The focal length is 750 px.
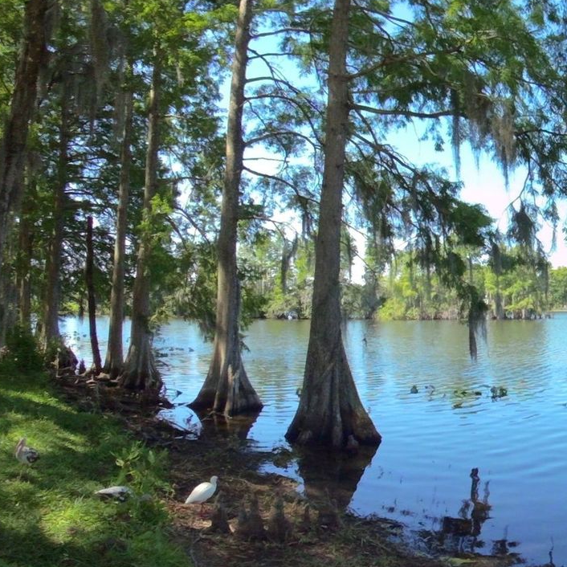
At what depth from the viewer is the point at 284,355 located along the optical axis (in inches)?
1262

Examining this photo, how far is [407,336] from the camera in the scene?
153 ft

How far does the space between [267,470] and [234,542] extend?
169 inches

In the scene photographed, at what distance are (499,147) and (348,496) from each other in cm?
567

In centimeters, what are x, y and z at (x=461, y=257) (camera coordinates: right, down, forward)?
(347, -51, 1502)

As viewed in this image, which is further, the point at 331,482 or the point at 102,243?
the point at 102,243

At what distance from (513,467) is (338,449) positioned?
8.83 ft

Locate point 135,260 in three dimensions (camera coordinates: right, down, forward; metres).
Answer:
(-4.17, -0.64, 21.00)

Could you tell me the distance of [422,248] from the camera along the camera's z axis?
49.8ft

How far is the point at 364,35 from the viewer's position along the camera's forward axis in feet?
48.1

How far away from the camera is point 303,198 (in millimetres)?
17734

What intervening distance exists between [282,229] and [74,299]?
11239 millimetres

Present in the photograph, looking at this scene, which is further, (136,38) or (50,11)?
(136,38)

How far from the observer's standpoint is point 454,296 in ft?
52.2

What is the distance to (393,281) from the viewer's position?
1572 cm

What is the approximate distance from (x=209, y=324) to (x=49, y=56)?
9.74 metres

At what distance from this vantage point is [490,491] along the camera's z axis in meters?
9.99

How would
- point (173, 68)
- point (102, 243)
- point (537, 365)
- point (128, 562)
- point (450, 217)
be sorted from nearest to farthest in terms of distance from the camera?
1. point (128, 562)
2. point (450, 217)
3. point (173, 68)
4. point (102, 243)
5. point (537, 365)

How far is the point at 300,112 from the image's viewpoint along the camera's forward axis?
57.9ft

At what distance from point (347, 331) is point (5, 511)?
997 centimetres

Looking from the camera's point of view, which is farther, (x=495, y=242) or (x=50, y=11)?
(x=495, y=242)

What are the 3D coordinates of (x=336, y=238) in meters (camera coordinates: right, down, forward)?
(0.96, -0.83, 13.92)

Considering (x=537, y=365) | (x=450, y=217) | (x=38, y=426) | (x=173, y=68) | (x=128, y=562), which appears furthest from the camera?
(x=537, y=365)
